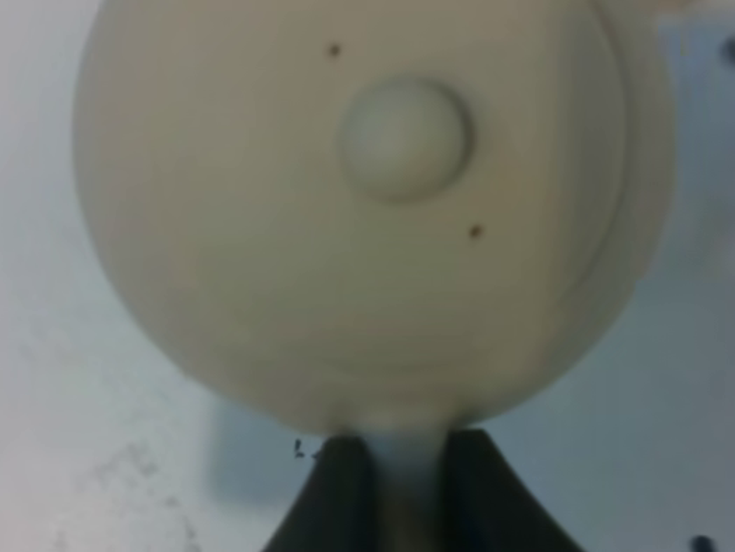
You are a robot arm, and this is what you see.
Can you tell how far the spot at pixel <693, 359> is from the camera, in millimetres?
Roughly 197 millimetres.
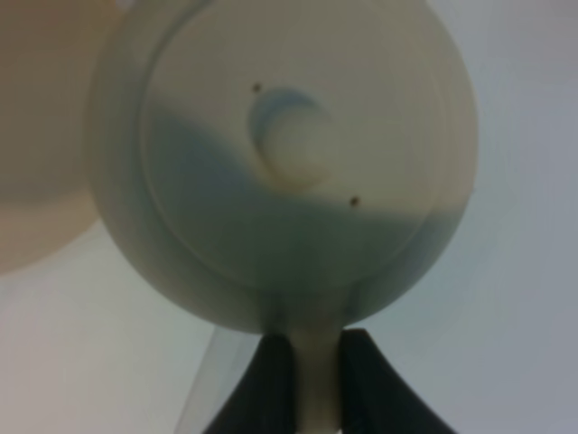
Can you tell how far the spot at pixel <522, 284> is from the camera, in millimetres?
Roughly 341 millimetres.
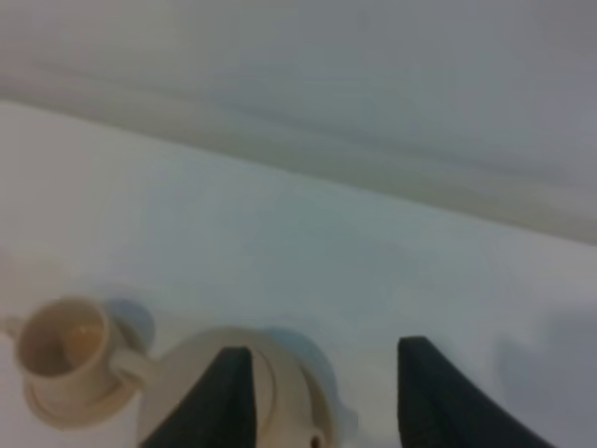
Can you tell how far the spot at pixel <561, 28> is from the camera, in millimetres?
Roughly 311 millimetres.
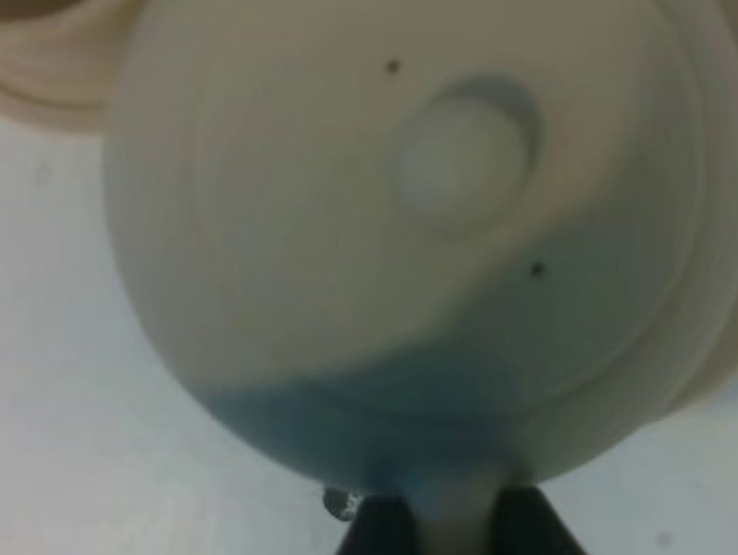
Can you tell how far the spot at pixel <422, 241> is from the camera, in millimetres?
Roughly 146 millimetres.
